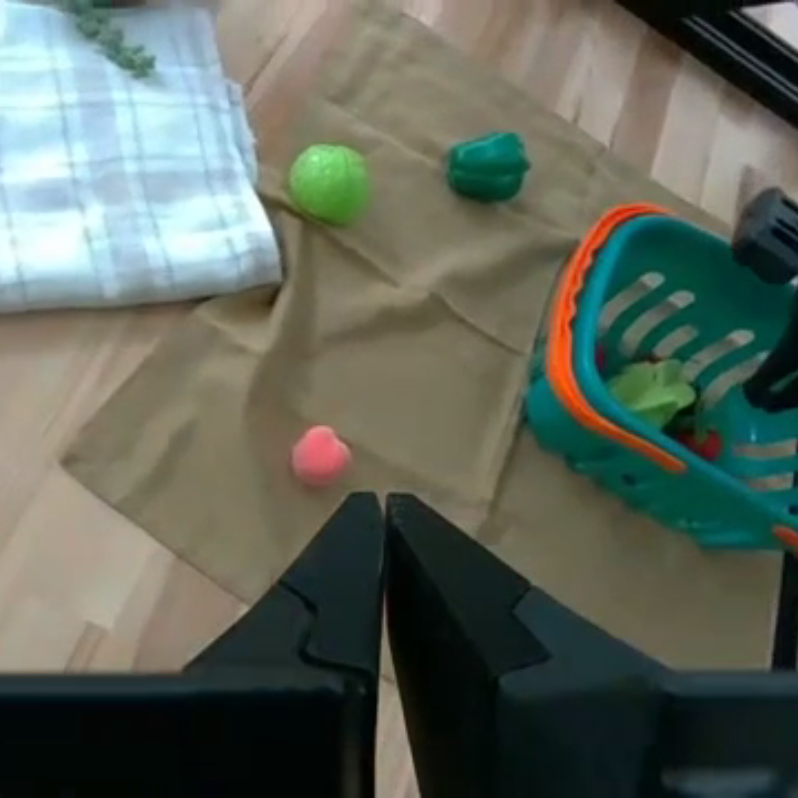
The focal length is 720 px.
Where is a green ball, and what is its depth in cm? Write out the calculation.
Location: (331, 187)
Endpoints: (289, 185), (369, 185)
Size in pixels = 369 − 289 = 80 px
Real size ≈ 5.0 cm
Depth = focal length × real size ÷ size in pixels = 720 × 5.0 ÷ 80 = 45.0 cm
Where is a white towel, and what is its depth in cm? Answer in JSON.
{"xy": [5, 178], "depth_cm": 39.0}
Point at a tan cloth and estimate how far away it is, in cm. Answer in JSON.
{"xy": [380, 353], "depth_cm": 45.6}
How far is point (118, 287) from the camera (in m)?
0.39
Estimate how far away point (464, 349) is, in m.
0.48
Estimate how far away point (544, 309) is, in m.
0.51
